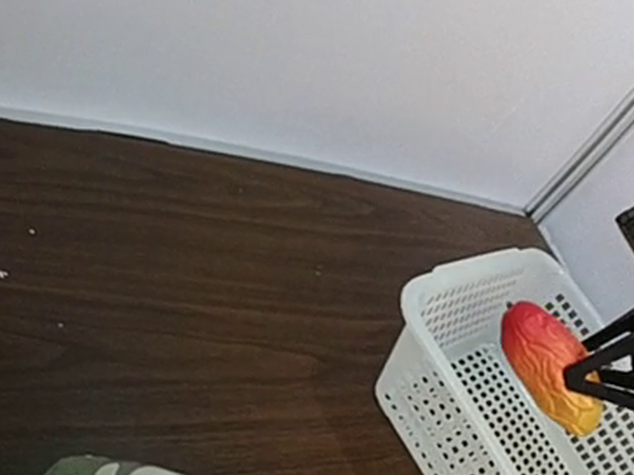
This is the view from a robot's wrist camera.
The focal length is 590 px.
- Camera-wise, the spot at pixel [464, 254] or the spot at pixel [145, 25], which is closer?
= spot at pixel [145, 25]
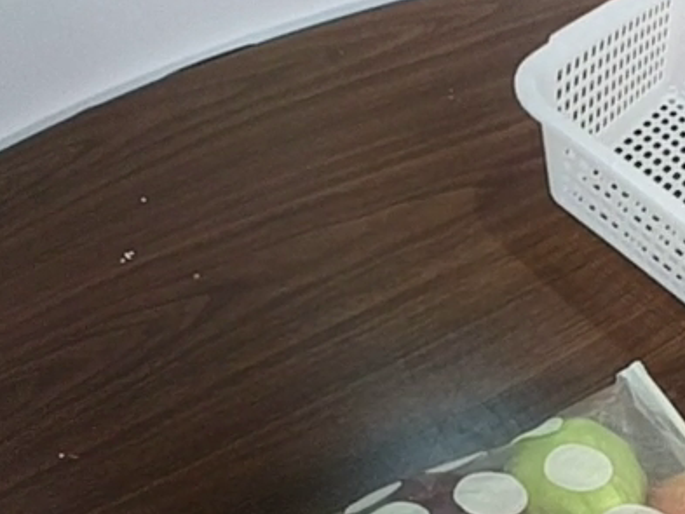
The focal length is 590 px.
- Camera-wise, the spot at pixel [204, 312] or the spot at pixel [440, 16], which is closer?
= spot at pixel [204, 312]
